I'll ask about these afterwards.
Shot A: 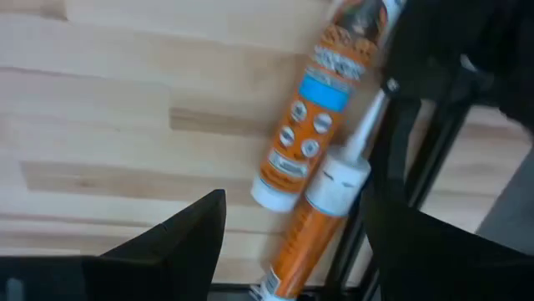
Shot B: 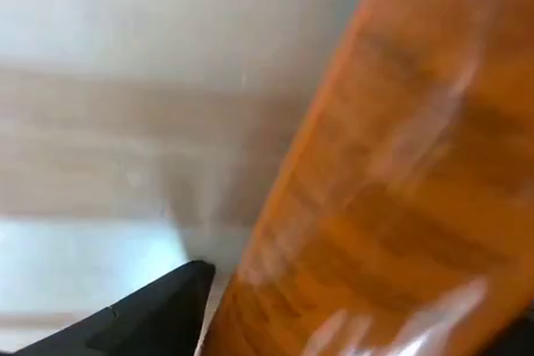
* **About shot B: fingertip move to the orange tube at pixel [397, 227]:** Right by 0.9 cm, up by 3.0 cm and back by 3.9 cm.
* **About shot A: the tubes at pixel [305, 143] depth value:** 23.7 cm.
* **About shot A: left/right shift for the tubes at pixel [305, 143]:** Right by 2.2 cm.
